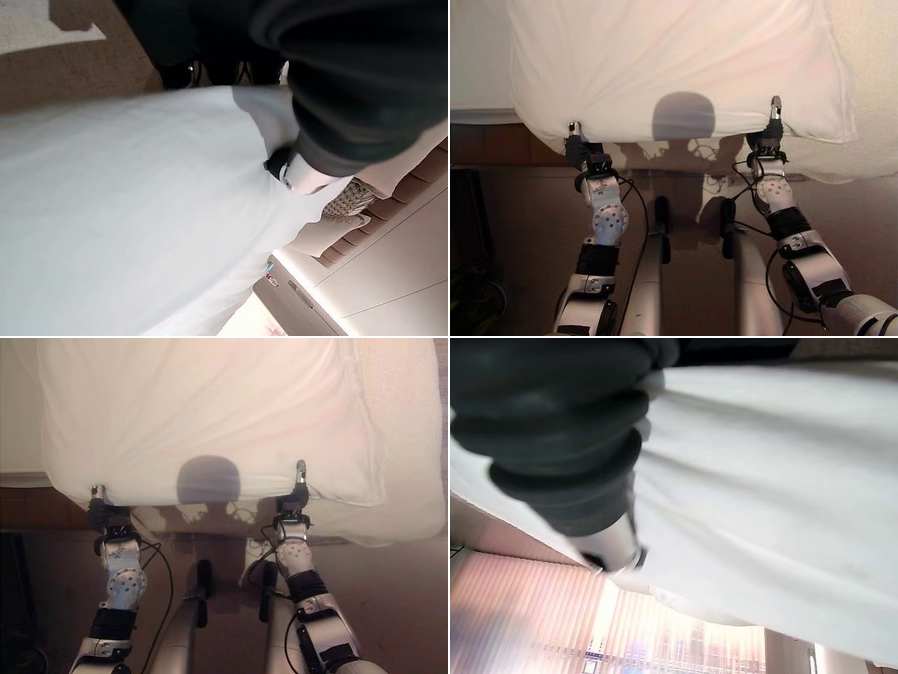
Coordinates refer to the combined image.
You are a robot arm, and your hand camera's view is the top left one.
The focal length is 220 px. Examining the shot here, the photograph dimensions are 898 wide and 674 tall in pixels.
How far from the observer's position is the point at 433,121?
137mm

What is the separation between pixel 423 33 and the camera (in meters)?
0.093

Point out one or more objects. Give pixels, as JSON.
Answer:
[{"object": "white cloth", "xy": [125, 210]}]

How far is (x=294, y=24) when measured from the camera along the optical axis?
0.404 ft

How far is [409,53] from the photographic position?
0.327 feet

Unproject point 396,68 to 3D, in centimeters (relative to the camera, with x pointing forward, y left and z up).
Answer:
(10.6, -8.1, 5.4)

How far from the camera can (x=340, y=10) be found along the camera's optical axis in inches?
4.16

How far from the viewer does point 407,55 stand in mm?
101

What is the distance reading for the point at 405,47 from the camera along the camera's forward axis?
9.9 cm

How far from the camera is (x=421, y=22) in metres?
0.089
